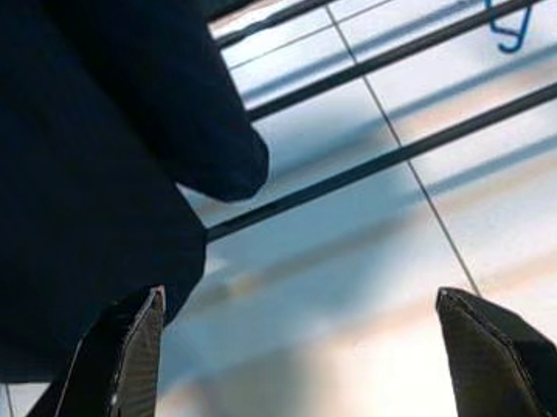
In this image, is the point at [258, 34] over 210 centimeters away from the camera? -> no
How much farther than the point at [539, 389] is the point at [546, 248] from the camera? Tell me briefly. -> The extra depth of the point at [546, 248] over the point at [539, 389] is 58.9 centimeters.
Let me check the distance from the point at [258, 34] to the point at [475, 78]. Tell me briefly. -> The 3D distance between the point at [258, 34] and the point at [475, 78] comes to 28.6 centimeters.
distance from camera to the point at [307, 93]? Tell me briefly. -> Along the camera's viewing axis, the point at [307, 93] is 73.3 centimeters out.
